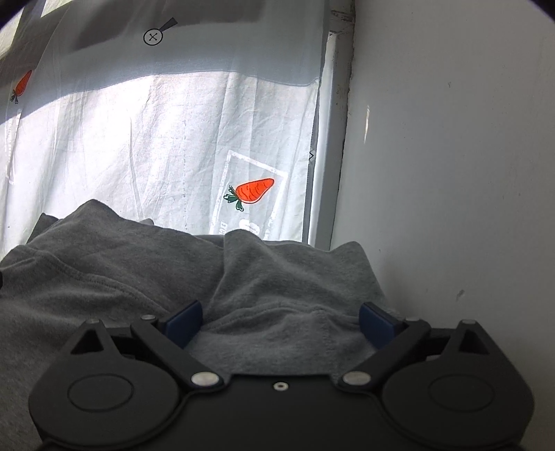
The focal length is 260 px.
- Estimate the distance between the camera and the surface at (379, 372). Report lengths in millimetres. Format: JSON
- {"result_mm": 58}
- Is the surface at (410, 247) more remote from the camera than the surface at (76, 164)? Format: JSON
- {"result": false}
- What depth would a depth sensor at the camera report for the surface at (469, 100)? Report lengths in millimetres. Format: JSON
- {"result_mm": 108}
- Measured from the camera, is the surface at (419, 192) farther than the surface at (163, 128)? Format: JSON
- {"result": false}
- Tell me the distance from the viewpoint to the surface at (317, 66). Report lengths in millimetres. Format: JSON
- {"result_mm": 266}
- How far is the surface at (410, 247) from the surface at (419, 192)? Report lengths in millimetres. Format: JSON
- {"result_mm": 44}
